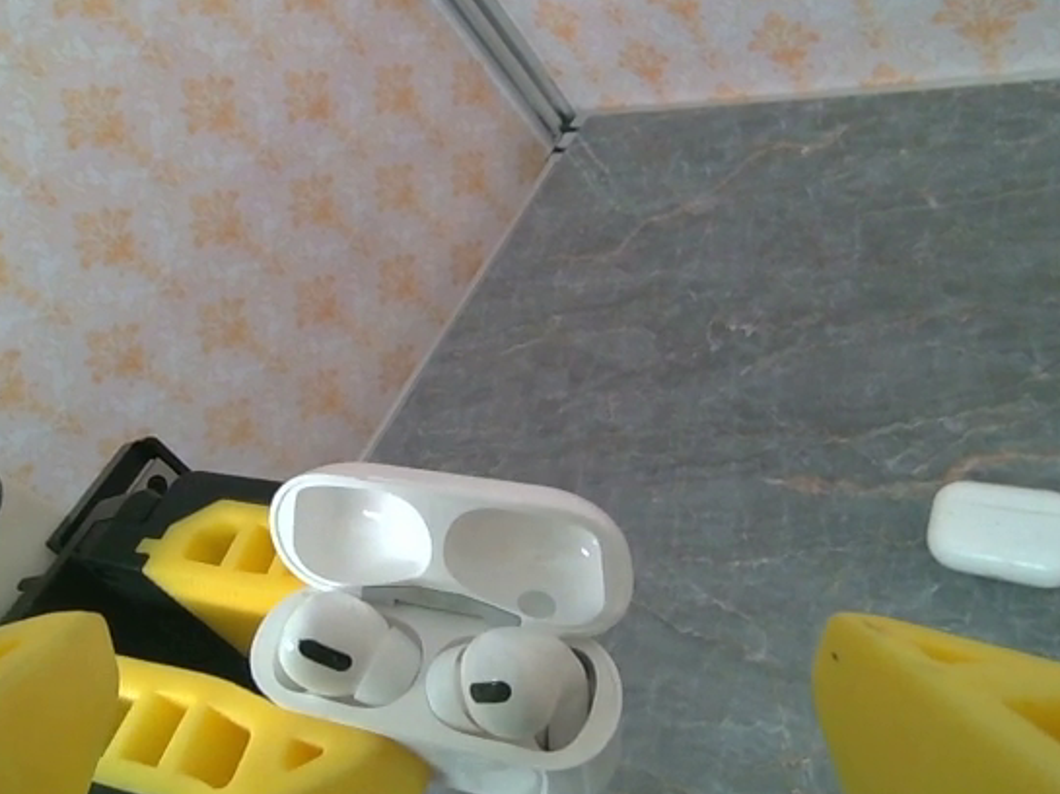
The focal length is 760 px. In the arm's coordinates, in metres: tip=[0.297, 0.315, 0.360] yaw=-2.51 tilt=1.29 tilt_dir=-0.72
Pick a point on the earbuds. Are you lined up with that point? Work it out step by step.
Earbuds: pixel (502, 689)
Where the gripper would land, going straight down: (559, 700)
Offset right in the picture ≈ -0.006 m
Offset up in the picture ≈ 0.002 m
Picture right, in the arm's axes = (cos(yaw), sin(yaw)) = (cos(-2.51), sin(-2.51)) = (-0.807, -0.590)
Picture up, in the arm's axes = (-sin(yaw), cos(yaw)) = (0.590, -0.807)
Move = offset right * picture right + offset up * picture up = -0.006 * (-0.807, -0.590) + 0.002 * (0.590, -0.807) = (0.006, 0.002) m
Goal = tip + move = (0.297, 0.315) + (0.006, 0.002) = (0.303, 0.317) m
Length of the move = sqrt(0.006^2 + 0.002^2) = 0.006 m
Lined up (within 0.02 m)? 0.006 < 0.02, so yes
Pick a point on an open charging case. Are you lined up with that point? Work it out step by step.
Open charging case: pixel (454, 573)
Where the gripper would land, going straight down: (559, 700)
Offset right in the picture ≈ -0.011 m
Offset up in the picture ≈ 0.019 m
Picture right, in the arm's axes = (cos(yaw), sin(yaw)) = (cos(-2.51), sin(-2.51)) = (-0.807, -0.590)
Picture up, in the arm's axes = (-sin(yaw), cos(yaw)) = (0.590, -0.807)
Move = offset right * picture right + offset up * picture up = -0.011 * (-0.807, -0.590) + 0.019 * (0.590, -0.807) = (0.020, -0.009) m
Goal = tip + move = (0.297, 0.315) + (0.020, -0.009) = (0.317, 0.306) m
Length of the move = sqrt(0.020^2 + (-0.009)^2) = 0.022 m
Lined up (within 0.02 m)? 0.022 >= 0.02, so no
